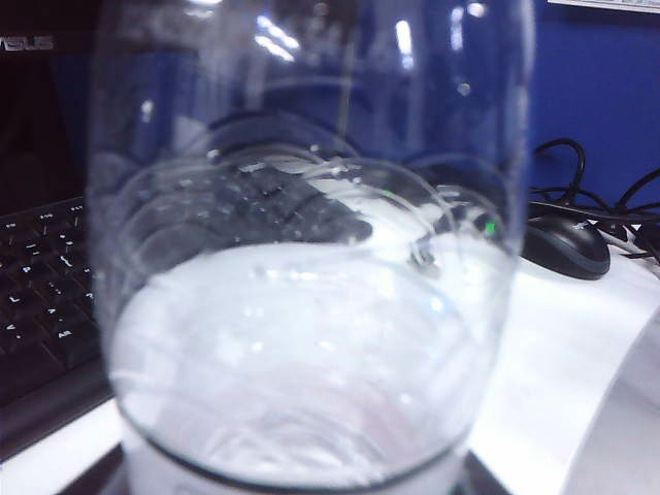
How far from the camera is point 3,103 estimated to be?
276 millimetres

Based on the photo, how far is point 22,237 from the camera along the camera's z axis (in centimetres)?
26.8

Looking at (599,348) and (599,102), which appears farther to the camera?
(599,102)

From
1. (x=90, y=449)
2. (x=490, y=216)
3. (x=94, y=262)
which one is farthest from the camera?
(x=490, y=216)

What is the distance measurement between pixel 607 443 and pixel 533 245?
17.2 cm

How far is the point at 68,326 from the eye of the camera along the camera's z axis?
224 millimetres

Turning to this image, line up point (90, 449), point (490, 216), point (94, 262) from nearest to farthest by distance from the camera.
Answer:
point (90, 449) → point (94, 262) → point (490, 216)

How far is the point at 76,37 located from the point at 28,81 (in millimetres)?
50

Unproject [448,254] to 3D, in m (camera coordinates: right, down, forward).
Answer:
(0.082, 0.004, 0.350)

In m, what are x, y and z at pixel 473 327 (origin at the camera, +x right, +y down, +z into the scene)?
(0.084, 0.049, 0.291)

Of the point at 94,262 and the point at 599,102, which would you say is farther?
the point at 599,102

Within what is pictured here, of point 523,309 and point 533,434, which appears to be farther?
point 523,309

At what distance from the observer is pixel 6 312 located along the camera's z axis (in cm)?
22.2

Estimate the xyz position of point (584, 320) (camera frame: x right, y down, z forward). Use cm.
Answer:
(16.3, 4.8, 31.4)

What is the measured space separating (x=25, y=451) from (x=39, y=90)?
21.7 cm

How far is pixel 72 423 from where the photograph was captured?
0.206 metres

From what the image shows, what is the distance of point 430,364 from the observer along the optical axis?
0.258m

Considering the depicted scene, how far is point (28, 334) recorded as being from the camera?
215 millimetres

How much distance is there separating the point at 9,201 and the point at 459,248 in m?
0.307

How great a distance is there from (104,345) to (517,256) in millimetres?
298

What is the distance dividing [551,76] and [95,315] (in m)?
0.519

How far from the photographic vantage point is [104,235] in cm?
29.2

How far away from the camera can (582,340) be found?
0.964 ft
